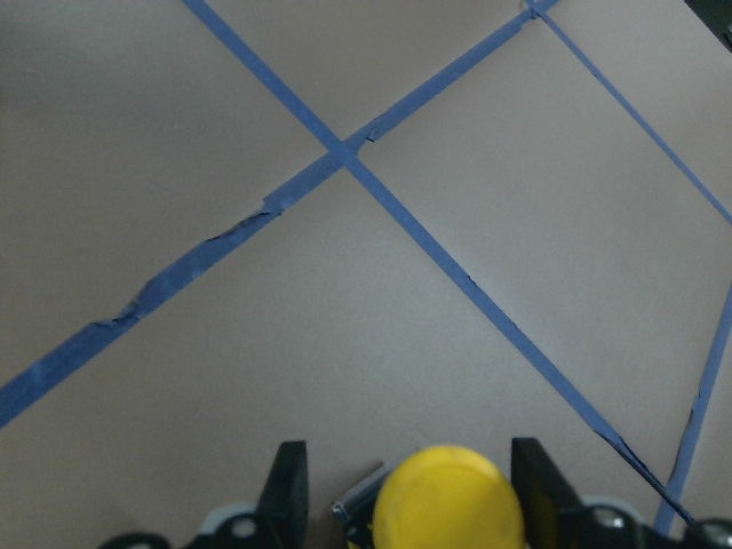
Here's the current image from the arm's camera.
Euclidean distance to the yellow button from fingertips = 3.0 cm.
